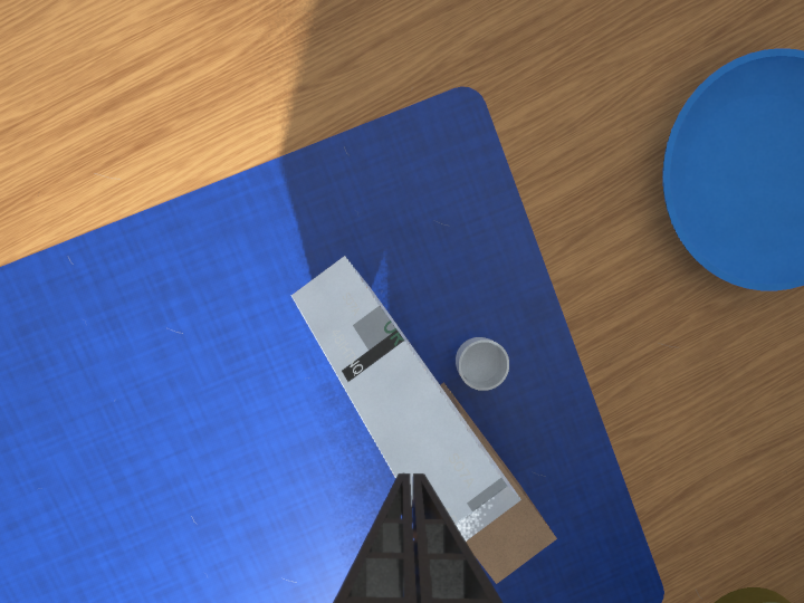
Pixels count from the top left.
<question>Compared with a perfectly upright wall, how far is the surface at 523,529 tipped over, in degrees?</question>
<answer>90</answer>
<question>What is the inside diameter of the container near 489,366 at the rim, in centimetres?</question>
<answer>3.2</answer>
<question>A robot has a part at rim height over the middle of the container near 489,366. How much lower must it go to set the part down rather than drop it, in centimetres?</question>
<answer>1.5</answer>
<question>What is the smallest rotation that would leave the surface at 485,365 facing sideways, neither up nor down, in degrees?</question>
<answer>90</answer>
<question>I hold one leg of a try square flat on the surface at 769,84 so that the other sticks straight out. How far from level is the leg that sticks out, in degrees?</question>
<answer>63</answer>
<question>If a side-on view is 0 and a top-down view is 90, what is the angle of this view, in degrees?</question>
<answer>83</answer>
